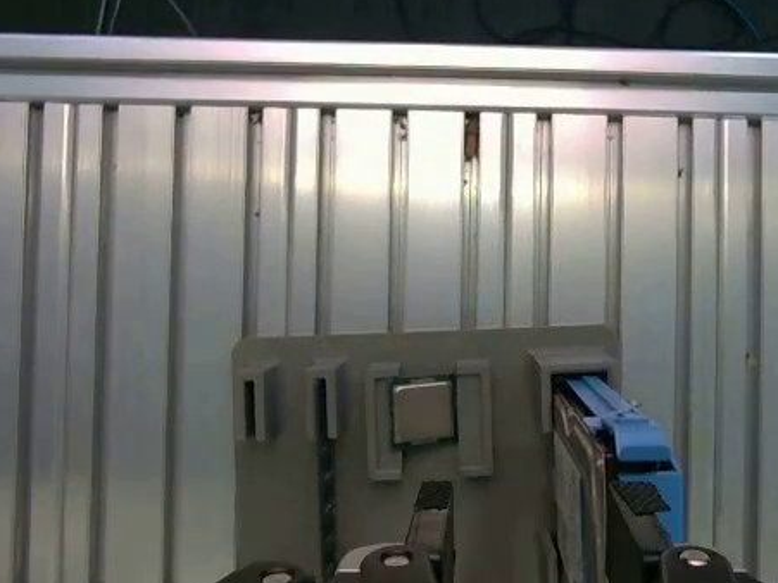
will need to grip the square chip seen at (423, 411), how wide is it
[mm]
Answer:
32mm
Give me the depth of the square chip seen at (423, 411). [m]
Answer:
0.357m
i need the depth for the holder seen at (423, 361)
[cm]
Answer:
36.6cm
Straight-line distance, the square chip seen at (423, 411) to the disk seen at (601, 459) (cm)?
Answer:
15.2cm
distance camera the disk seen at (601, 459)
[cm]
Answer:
22.4cm
